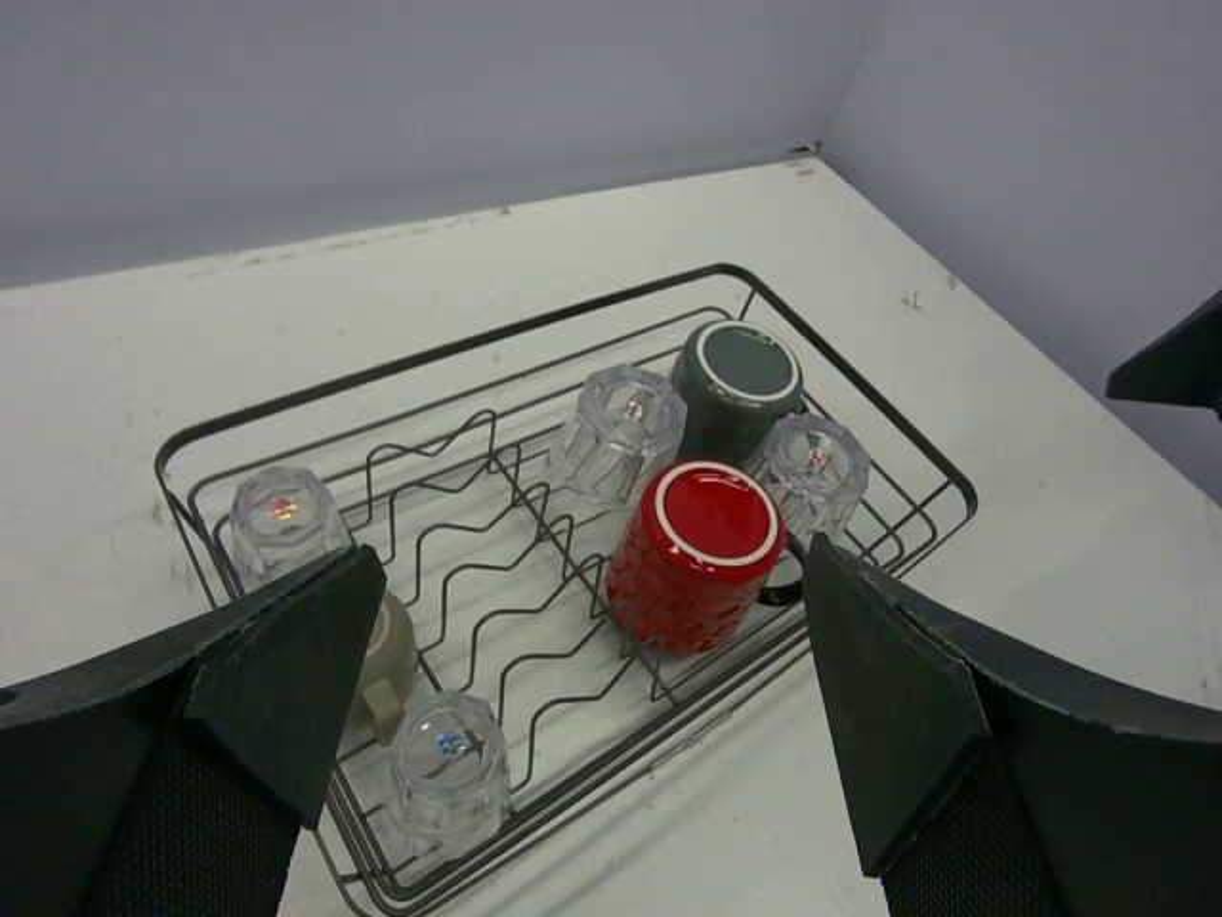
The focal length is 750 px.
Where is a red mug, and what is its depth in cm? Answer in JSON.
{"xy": [701, 543], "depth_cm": 39.3}
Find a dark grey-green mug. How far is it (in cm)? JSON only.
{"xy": [736, 373], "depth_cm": 48.1}
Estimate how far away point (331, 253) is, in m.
0.63
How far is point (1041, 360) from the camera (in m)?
0.77
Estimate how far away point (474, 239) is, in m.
0.68
